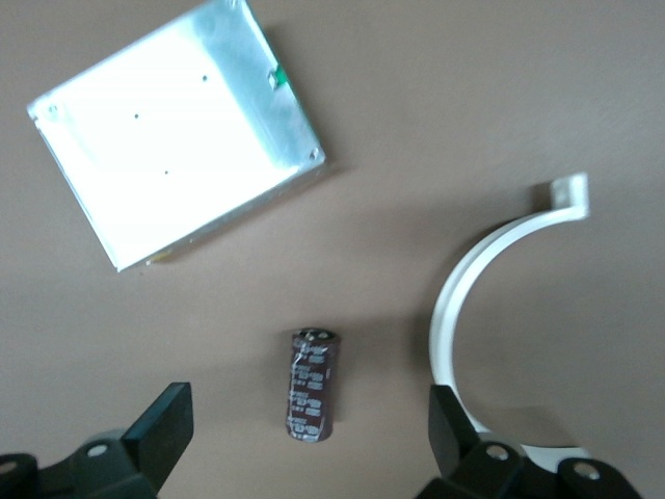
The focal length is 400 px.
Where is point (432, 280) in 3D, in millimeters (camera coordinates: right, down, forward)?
(61, 16, 253)

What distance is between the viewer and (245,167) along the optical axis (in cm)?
21.2

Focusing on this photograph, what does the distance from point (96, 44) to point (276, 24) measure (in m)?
0.11

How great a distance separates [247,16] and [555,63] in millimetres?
179

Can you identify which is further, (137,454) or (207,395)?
(207,395)

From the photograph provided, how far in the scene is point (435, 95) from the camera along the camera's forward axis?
9.52 inches

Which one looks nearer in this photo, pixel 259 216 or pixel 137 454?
pixel 137 454

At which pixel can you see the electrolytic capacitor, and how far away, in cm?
[312,386], 23.4 cm

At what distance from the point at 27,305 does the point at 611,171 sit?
38.0cm

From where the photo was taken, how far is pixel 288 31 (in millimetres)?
241

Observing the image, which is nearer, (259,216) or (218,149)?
(218,149)

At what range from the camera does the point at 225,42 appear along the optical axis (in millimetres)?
205

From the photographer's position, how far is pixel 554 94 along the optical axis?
23.9 centimetres

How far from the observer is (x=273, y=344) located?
0.26 meters

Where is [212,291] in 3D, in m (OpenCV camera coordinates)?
(-0.079, 0.024, 0.258)

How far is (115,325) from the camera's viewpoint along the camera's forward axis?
262 mm

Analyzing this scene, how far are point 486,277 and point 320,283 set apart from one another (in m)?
0.10

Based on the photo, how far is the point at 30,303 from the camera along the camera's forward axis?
262 mm
